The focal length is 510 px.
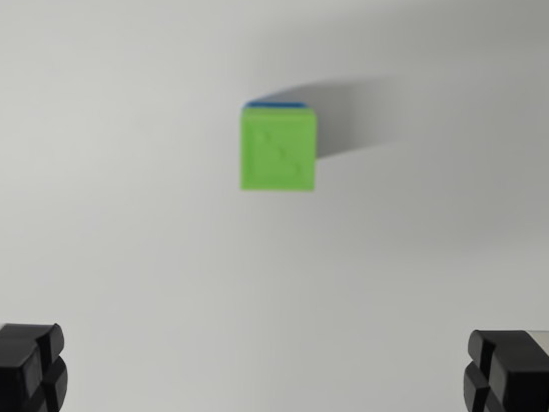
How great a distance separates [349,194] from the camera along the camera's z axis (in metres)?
0.47

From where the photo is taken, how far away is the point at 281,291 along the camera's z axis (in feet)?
1.64

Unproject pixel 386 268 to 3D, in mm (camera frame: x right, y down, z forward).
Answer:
(108, 60, 493)

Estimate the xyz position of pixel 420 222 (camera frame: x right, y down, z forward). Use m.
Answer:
(0.138, 0.015, 0.479)

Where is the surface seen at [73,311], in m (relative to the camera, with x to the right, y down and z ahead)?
(-0.200, 0.105, 0.508)

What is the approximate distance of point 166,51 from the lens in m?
0.44

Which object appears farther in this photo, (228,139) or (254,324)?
(254,324)

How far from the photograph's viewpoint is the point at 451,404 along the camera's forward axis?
0.53 meters

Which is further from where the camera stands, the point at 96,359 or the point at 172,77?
the point at 96,359

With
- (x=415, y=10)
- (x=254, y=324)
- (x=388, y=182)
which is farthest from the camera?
(x=254, y=324)

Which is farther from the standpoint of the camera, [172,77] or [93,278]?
[93,278]

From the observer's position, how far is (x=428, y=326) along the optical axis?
1.671 feet

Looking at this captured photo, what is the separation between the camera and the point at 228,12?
42.9 centimetres

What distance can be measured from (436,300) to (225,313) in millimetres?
209

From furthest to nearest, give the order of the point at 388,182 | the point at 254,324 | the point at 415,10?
the point at 254,324, the point at 388,182, the point at 415,10

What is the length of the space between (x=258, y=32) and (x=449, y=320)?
330 mm

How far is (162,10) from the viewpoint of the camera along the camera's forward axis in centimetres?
42.9

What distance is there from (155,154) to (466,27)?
11.48 inches

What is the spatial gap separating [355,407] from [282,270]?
174 mm

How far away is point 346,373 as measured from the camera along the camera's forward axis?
52.5 centimetres

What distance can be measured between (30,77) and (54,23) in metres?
0.05

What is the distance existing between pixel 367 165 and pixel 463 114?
94 mm

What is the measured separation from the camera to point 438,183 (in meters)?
0.47
